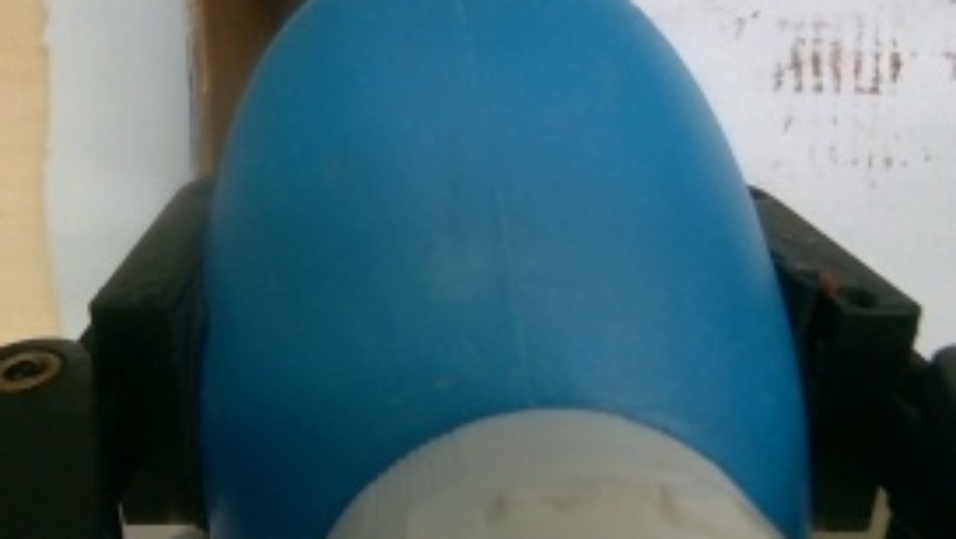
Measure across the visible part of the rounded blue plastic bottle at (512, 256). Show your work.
Actual size ≈ 5.8 cm
Opposite edges: (208, 284), (759, 235)
Apparent size = √((759 - 208)² + (284 - 235)²) = 553 px
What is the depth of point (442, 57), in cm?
8.2
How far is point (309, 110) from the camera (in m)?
0.082
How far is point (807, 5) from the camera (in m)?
0.424
